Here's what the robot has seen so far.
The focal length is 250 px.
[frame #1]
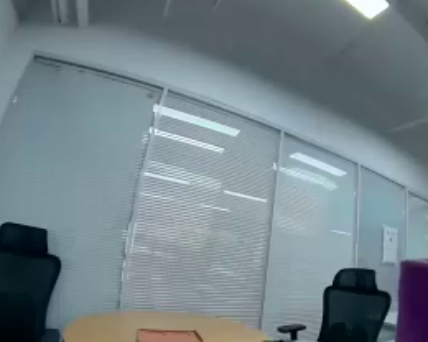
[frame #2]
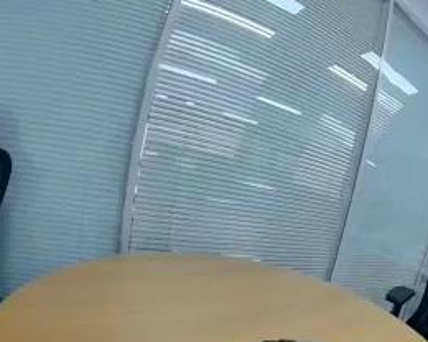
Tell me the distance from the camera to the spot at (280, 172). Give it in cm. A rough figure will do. 115 cm
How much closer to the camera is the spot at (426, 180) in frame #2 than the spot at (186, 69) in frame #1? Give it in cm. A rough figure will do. 85 cm
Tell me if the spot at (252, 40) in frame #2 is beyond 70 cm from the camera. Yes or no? yes
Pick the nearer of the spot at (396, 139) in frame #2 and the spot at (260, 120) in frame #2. the spot at (260, 120) in frame #2
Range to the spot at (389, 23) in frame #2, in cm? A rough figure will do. 125 cm
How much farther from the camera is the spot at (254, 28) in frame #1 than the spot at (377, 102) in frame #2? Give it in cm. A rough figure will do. 146 cm
